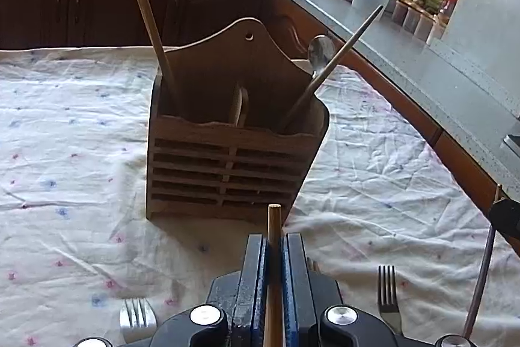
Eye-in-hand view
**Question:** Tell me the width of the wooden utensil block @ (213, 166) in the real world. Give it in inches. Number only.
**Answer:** 5.8

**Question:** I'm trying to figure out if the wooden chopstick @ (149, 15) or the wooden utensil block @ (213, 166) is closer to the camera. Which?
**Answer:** wooden chopstick

